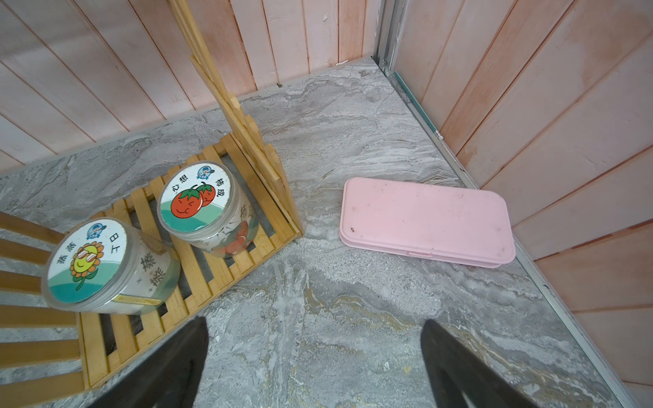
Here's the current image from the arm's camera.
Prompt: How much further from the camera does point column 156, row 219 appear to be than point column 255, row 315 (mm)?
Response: 58

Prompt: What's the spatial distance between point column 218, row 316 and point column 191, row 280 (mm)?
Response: 55

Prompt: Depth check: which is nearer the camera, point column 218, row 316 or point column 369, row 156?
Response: point column 218, row 316

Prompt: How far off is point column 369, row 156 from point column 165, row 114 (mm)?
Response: 418

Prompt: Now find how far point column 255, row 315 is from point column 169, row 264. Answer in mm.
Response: 122

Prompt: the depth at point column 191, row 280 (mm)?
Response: 291

